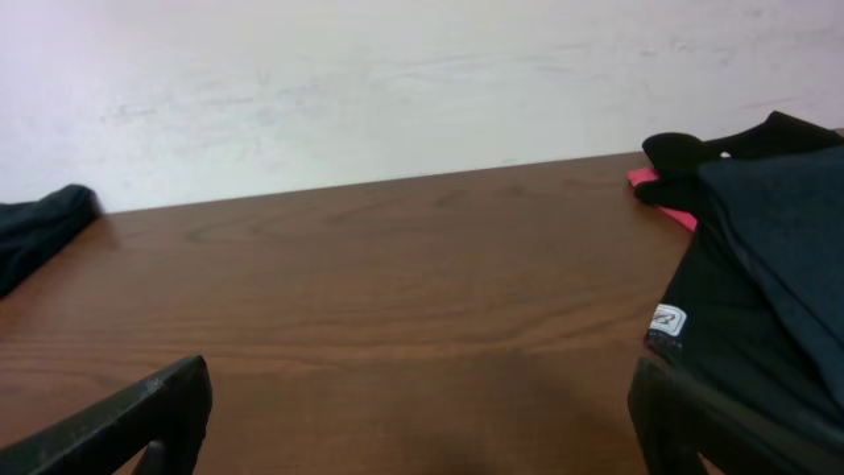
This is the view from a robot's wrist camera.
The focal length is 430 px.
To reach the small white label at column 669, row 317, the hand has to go right.
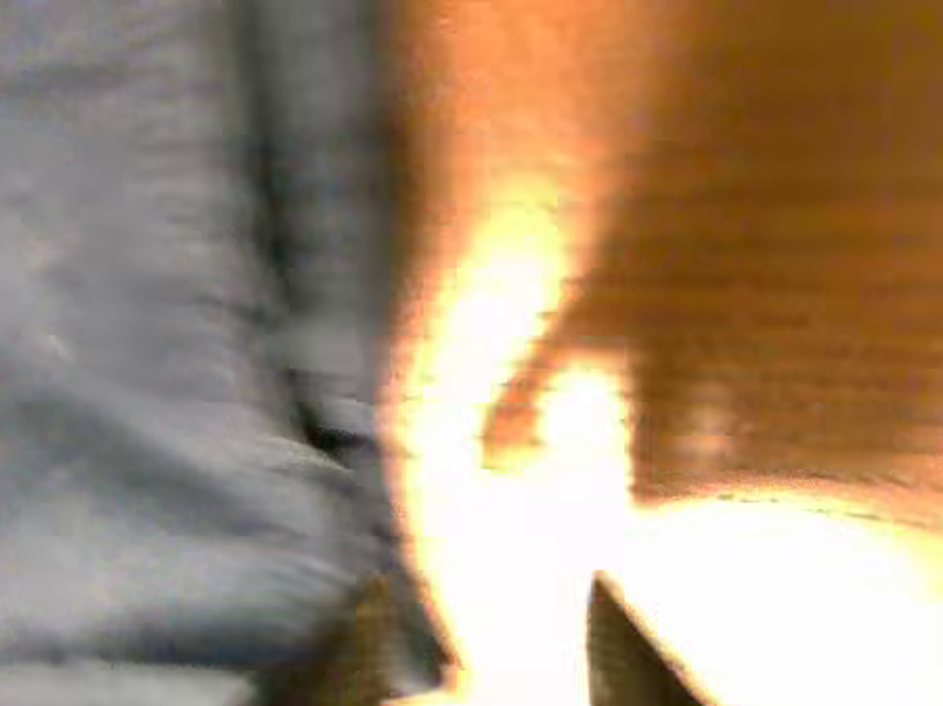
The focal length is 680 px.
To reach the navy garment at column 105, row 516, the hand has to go left.
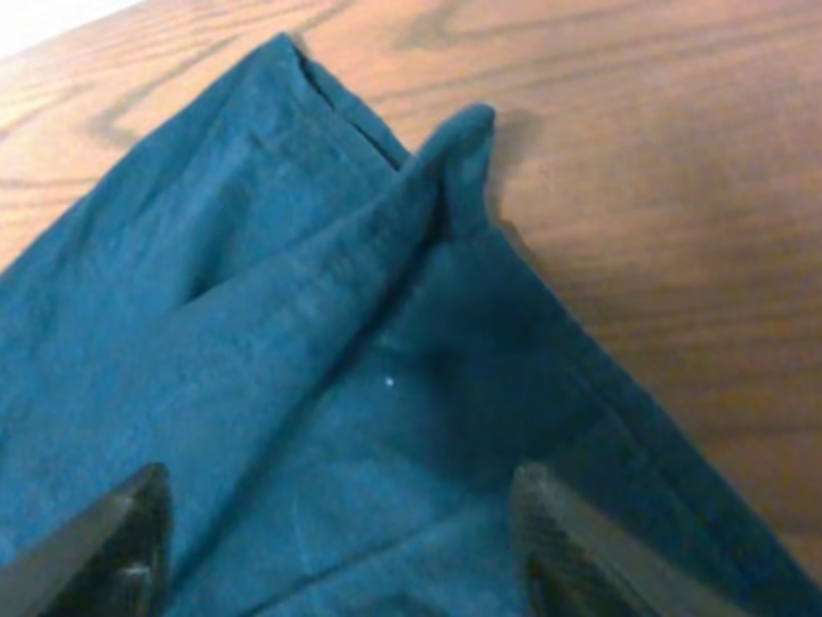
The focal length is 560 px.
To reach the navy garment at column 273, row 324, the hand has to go left.
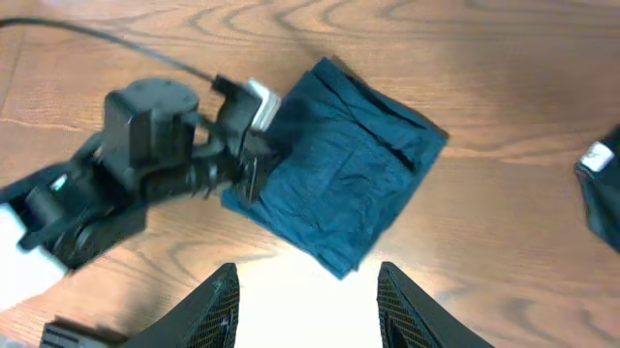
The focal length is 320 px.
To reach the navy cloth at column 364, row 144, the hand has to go right.
